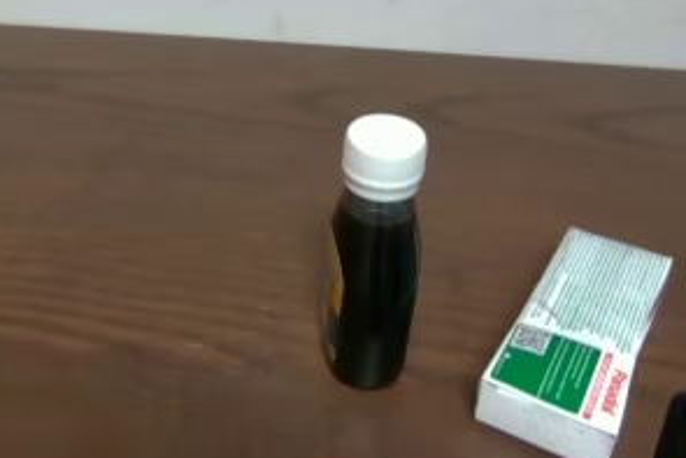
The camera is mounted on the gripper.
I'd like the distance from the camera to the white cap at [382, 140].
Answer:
266 millimeters
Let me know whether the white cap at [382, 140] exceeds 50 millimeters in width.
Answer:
No
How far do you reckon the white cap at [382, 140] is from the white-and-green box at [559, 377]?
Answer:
115 millimeters
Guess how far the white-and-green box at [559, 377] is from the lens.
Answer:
287 millimeters
